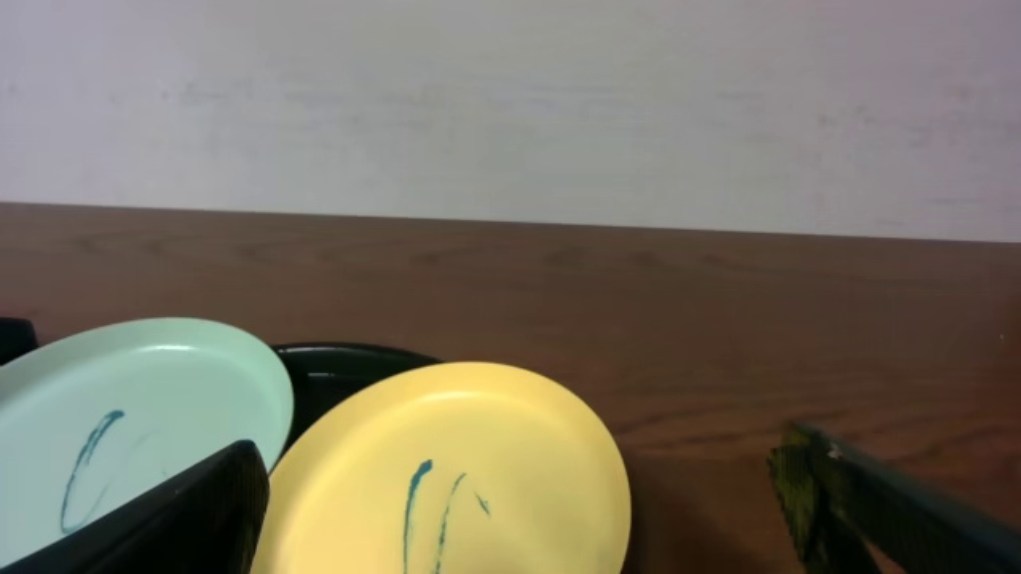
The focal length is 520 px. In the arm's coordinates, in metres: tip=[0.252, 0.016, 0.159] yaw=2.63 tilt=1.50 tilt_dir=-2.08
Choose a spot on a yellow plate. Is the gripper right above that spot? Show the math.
Yellow plate: at (455, 477)
Where the gripper would land: below the picture
Error right in the picture ≈ -0.028 m
Error up in the picture ≈ 0.128 m
Picture right, in the arm's axes = (cos(yaw), sin(yaw)) = (cos(2.63), sin(2.63)) = (-0.872, 0.490)
Picture up, in the arm's axes = (-sin(yaw), cos(yaw)) = (-0.490, -0.872)
Move = error right * picture right + error up * picture up = -0.028 * (-0.872, 0.490) + 0.128 * (-0.490, -0.872) = (-0.038, -0.125) m
New position = tip + move = (0.252, 0.016) + (-0.038, -0.125) = (0.214, -0.109) m
Length of the move = sqrt((-0.038)^2 + (-0.125)^2) = 0.131 m
Lined up (within 0.02 m)? 0.131 >= 0.02, so no
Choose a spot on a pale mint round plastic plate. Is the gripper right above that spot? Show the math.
Pale mint round plastic plate: at (133, 397)
Where the gripper would land: below the picture
Error right in the picture ≈ -0.232 m
Error up in the picture ≈ 0.177 m
Picture right, in the arm's axes = (cos(yaw), sin(yaw)) = (cos(2.63), sin(2.63)) = (-0.872, 0.490)
Picture up, in the arm's axes = (-sin(yaw), cos(yaw)) = (-0.490, -0.872)
Move = error right * picture right + error up * picture up = -0.232 * (-0.872, 0.490) + 0.177 * (-0.490, -0.872) = (0.116, -0.268) m
New position = tip + move = (0.252, 0.016) + (0.116, -0.268) = (0.368, -0.252) m
Length of the move = sqrt(0.116^2 + (-0.268)^2) = 0.292 m
Lined up (within 0.02 m)? 0.292 >= 0.02, so no
